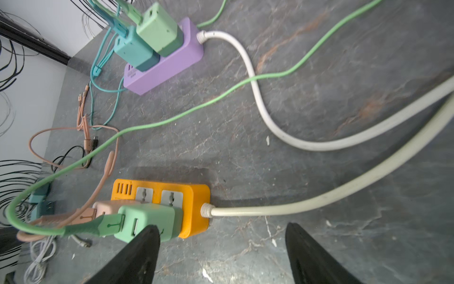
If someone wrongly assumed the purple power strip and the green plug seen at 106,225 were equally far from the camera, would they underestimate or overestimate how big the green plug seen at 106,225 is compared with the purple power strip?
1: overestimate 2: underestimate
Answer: 1
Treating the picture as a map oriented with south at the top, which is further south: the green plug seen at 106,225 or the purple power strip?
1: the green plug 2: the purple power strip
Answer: 2
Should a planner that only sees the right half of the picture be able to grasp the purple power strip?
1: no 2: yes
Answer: 1
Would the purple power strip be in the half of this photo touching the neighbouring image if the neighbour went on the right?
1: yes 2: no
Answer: 2
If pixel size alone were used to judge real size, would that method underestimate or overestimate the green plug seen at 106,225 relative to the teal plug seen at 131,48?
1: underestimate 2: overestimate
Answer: 2
